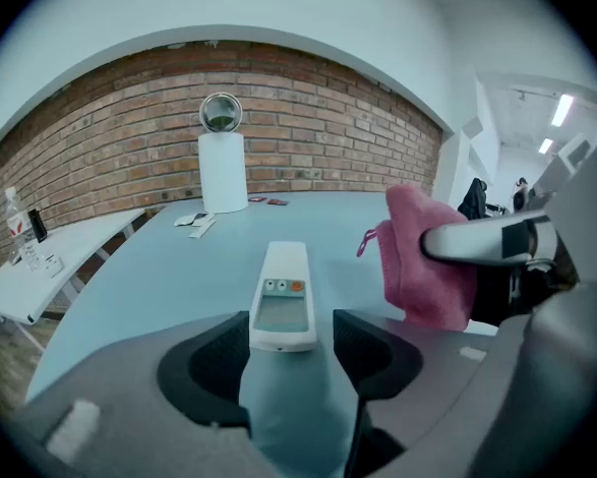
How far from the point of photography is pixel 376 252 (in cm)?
24.8

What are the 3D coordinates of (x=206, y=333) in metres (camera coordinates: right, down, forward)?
(-0.041, 0.043, 0.057)

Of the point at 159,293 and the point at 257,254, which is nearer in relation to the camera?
the point at 159,293

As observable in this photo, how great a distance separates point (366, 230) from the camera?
0.334 meters

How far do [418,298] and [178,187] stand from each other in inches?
29.75

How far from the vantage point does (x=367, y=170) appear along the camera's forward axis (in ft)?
2.735

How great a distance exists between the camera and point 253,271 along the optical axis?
197 millimetres

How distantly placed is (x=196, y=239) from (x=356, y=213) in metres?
0.426

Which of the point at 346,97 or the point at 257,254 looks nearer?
the point at 257,254

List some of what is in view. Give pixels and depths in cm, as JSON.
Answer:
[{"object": "cloth", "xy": [408, 253], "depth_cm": 10.4}]

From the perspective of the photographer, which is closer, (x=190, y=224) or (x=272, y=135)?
(x=190, y=224)

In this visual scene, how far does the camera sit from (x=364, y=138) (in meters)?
0.736

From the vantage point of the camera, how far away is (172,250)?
22.0 cm

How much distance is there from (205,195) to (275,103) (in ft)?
1.627

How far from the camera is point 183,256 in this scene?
0.211 m

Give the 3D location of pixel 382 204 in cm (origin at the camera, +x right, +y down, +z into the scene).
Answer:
(34.8, -13.8, 58.3)

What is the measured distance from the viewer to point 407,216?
0.112 m

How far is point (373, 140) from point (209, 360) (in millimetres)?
1064
